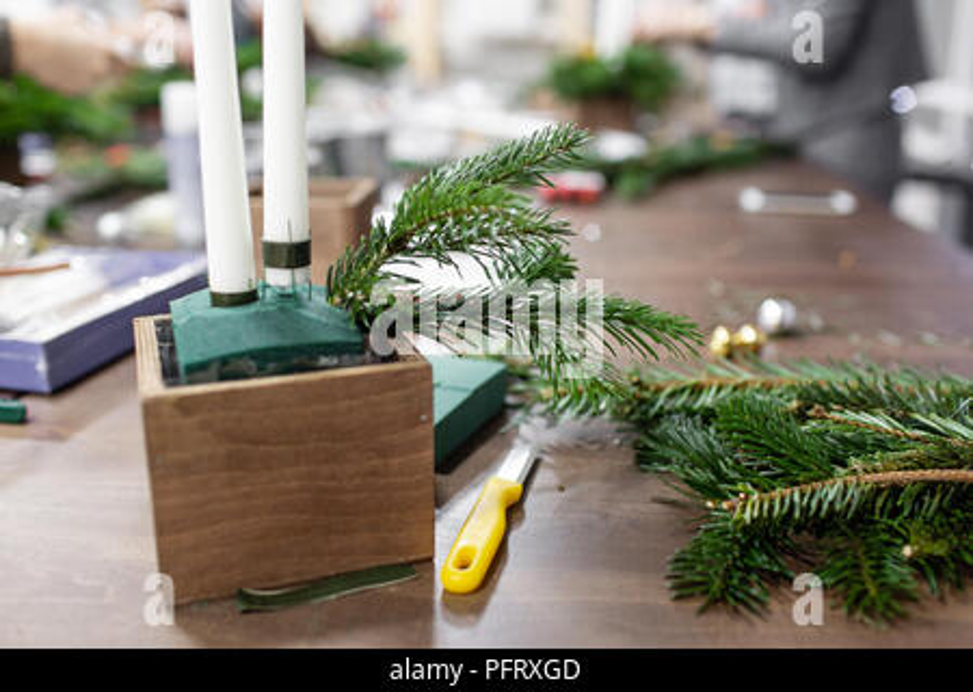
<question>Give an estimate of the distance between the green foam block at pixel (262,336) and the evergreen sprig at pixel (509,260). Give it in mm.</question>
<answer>124 mm</answer>
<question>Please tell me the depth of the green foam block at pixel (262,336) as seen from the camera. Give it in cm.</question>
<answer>56.6 cm</answer>
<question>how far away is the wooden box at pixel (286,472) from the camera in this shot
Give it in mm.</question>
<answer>563 mm</answer>
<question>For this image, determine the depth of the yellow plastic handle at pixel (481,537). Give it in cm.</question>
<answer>61.4 cm</answer>
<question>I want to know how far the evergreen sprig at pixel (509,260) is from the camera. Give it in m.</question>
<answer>0.615 m</answer>
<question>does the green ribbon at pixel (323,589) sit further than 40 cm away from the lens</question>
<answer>yep</answer>
